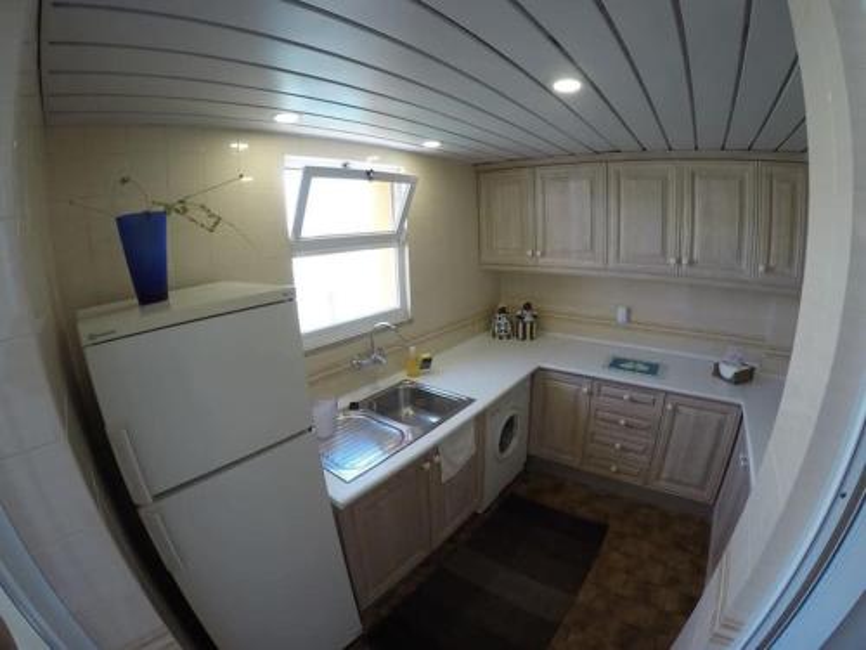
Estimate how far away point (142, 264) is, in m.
1.111
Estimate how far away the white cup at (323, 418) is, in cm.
178.6
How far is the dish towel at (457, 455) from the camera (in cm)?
190.4
